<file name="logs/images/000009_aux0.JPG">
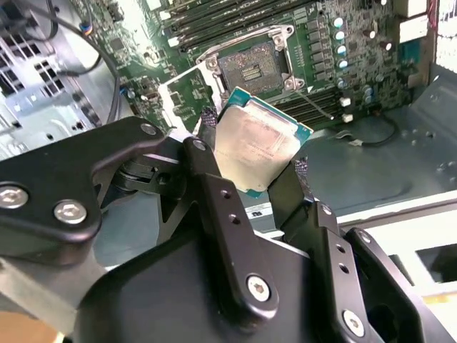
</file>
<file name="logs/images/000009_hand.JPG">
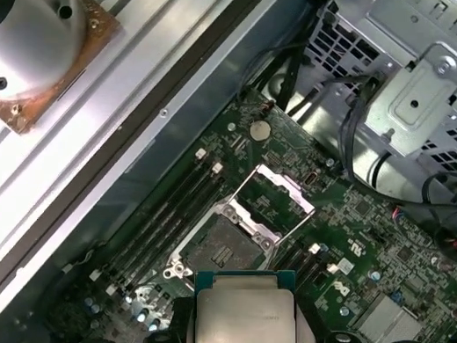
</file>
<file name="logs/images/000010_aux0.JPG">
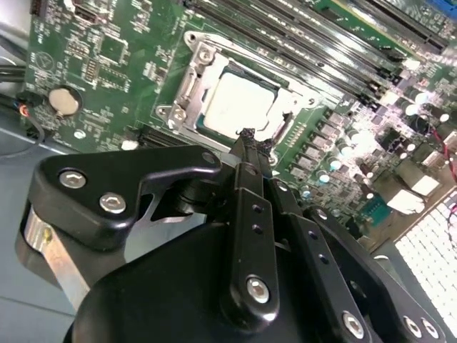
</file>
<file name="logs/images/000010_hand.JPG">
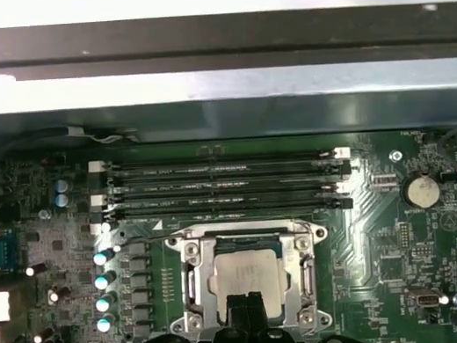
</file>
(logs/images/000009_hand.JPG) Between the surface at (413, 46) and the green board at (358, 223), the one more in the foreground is the surface at (413, 46).
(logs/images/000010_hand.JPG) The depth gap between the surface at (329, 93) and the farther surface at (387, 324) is 15 cm.
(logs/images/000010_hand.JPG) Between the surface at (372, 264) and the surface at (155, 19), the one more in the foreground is the surface at (155, 19).
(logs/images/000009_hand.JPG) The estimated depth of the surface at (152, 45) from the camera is 37 cm.
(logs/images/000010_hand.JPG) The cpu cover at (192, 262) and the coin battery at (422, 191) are 15 cm apart.
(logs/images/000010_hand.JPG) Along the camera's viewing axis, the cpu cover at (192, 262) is 22 cm out.
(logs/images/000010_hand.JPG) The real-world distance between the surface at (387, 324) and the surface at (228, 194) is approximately 13 cm.
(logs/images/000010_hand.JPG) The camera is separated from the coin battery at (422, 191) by 22 cm.
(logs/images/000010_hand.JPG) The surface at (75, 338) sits 22 cm from the camera.
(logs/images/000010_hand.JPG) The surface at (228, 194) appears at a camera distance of 22 cm.
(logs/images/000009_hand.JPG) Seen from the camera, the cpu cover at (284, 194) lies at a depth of 34 cm.
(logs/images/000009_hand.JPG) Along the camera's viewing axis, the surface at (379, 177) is 35 cm out.
